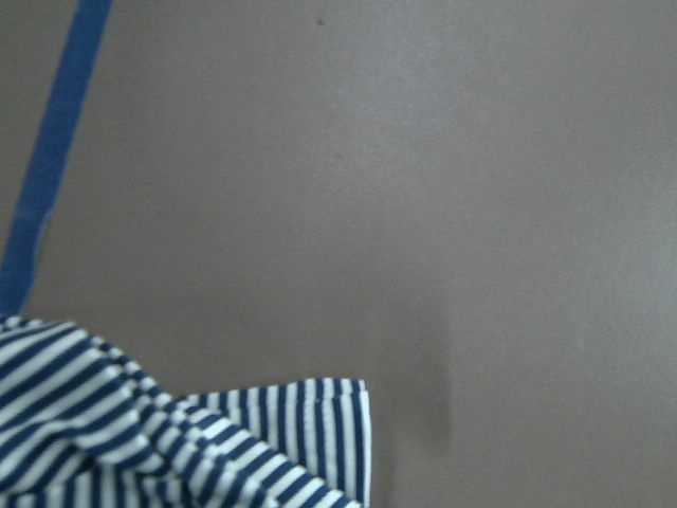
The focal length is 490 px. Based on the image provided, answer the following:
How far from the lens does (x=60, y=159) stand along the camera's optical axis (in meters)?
0.154

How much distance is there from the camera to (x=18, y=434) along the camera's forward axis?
12.4 cm

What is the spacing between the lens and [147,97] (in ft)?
0.535

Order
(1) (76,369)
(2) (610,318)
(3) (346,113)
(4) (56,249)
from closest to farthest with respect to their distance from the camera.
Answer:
(1) (76,369)
(4) (56,249)
(3) (346,113)
(2) (610,318)

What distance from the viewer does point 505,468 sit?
184 mm

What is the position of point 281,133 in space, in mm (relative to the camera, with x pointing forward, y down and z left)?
(175, -42, 21)

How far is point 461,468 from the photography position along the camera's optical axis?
0.587ft

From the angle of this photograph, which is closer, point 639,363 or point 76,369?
point 76,369

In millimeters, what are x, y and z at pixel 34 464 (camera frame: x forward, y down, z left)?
(125, 55, 79)

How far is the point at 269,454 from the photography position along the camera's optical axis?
147 mm

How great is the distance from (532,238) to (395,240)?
0.060 m

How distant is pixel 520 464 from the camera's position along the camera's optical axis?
18.6 cm

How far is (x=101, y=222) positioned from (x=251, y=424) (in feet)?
0.261

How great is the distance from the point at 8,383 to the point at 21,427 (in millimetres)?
12

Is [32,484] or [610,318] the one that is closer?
[32,484]

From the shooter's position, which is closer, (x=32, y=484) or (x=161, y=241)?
(x=32, y=484)

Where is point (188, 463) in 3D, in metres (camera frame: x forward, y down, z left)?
(0.133, 0.057, 0.041)

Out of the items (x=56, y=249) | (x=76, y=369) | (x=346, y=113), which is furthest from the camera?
(x=346, y=113)

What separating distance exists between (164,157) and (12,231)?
5.0 cm

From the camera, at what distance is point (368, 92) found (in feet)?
0.610

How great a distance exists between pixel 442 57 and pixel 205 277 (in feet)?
0.416

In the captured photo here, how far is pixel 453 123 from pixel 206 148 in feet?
0.315

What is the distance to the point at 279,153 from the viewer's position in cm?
17.4
